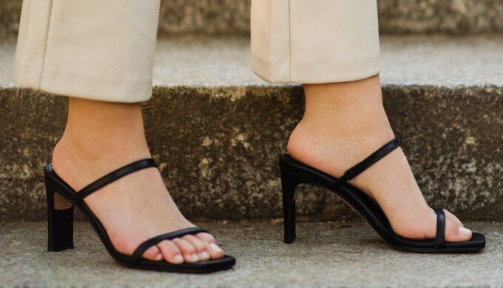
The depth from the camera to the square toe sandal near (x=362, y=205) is 114.2 cm.
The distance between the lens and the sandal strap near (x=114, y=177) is 107.3 cm.
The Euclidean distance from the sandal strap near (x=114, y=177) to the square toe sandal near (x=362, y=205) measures 26.8 cm.
